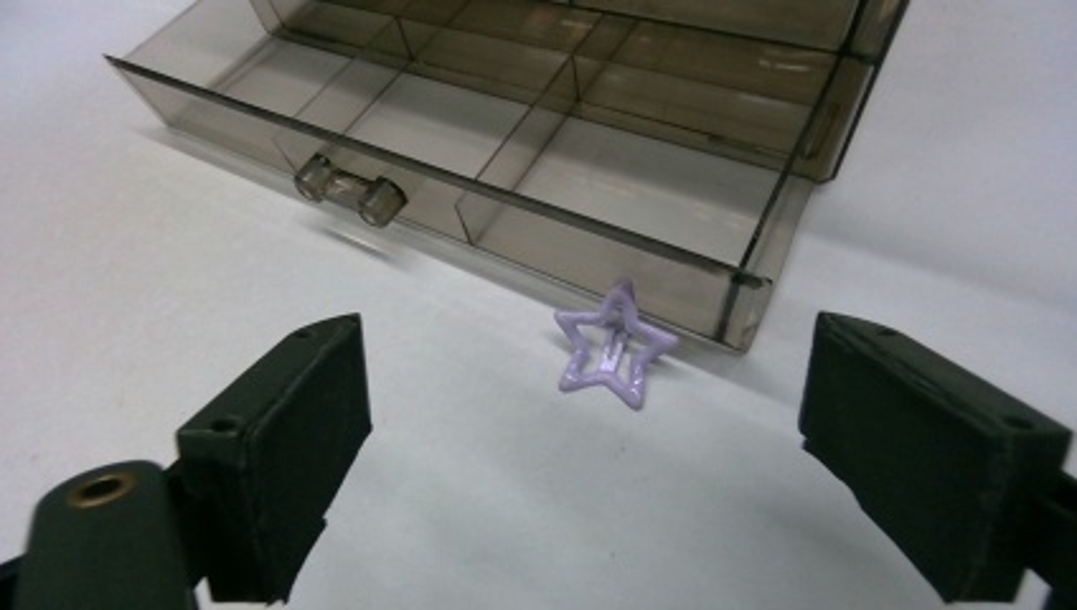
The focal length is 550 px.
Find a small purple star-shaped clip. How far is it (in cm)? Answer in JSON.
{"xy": [615, 316], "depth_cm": 13.9}
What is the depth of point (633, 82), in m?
0.163
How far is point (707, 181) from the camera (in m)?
0.161
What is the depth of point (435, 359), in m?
0.140
